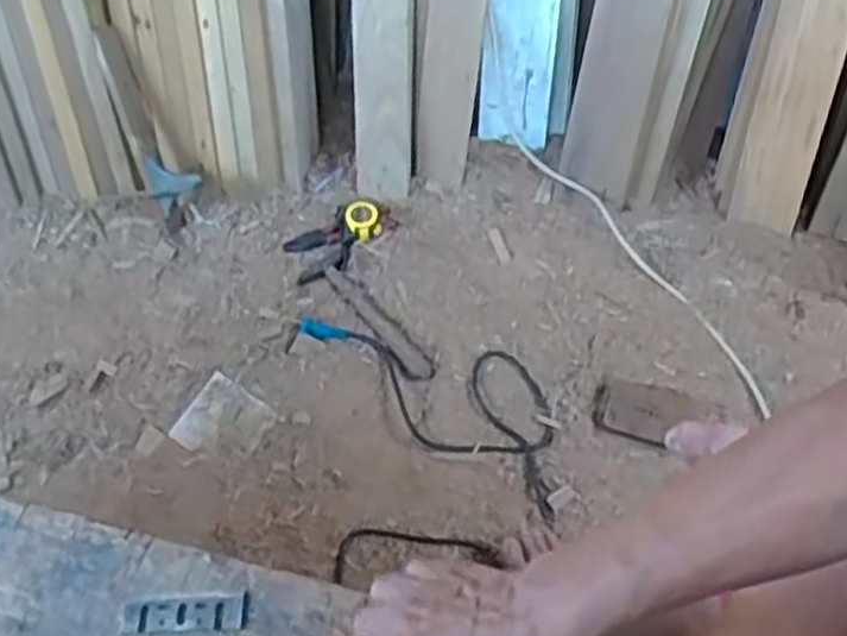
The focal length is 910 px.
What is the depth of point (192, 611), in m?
0.610
